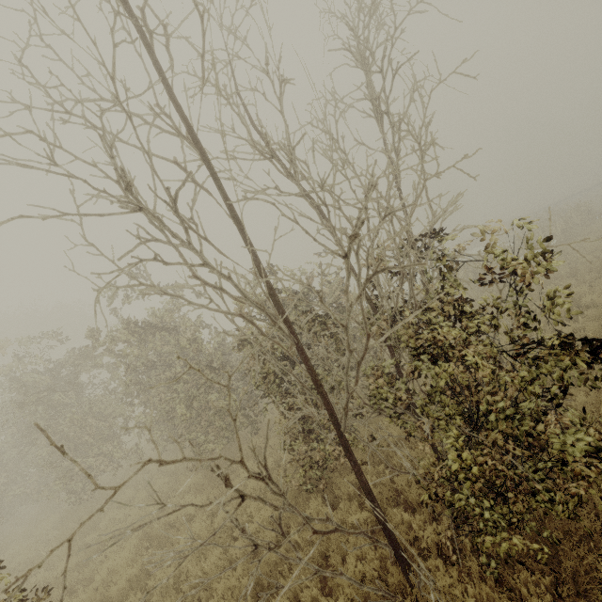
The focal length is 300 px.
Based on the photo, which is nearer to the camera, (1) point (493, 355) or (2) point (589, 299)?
(1) point (493, 355)

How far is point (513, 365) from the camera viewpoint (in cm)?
294

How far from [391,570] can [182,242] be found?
5.02 metres

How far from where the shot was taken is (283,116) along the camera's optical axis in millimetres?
4434

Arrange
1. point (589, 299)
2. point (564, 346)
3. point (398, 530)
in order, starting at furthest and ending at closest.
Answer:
1. point (589, 299)
2. point (398, 530)
3. point (564, 346)

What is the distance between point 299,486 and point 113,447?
8749 millimetres

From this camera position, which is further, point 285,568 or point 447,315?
point 285,568

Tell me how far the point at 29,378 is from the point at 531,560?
13.5 meters

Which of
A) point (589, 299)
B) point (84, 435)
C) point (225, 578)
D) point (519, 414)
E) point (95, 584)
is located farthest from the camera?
point (84, 435)

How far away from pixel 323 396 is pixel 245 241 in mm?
2163

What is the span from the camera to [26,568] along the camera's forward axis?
9266 millimetres

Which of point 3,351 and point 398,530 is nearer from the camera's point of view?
point 398,530

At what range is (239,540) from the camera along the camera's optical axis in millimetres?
6020

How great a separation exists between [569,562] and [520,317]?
290 centimetres

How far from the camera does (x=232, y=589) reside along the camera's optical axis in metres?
4.98

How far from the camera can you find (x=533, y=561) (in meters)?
3.86

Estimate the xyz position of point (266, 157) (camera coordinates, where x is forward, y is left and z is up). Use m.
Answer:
(4.40, 0.50, 2.10)

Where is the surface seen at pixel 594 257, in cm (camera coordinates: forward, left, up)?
(1316, -1286, 191)

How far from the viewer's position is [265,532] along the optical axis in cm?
591

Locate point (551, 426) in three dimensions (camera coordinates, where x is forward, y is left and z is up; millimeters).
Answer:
(2412, -2009, -1006)
